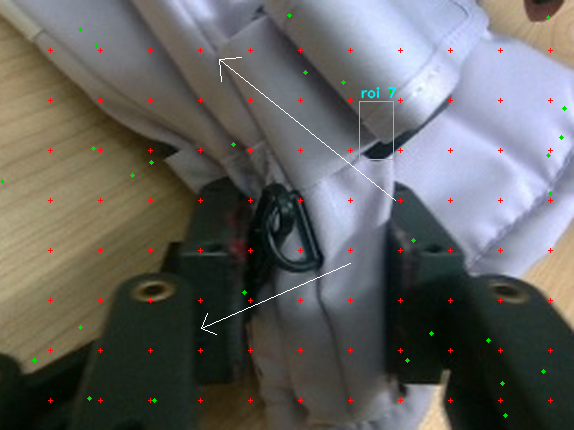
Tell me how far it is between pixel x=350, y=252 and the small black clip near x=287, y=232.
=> Approx. 1.2 cm
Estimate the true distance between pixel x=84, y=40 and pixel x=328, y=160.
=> Approx. 5.5 cm
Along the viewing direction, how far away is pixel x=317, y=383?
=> Approx. 9.0 cm
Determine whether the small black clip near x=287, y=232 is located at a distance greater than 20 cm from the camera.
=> No
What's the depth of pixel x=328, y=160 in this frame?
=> Approx. 8.4 cm
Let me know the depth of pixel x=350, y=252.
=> Approx. 8.9 cm
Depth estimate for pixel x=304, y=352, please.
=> Approx. 8.9 cm
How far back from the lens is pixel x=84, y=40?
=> Approx. 9.2 cm
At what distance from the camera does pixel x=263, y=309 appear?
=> Approx. 9.0 cm
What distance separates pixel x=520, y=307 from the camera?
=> Approx. 7.0 cm
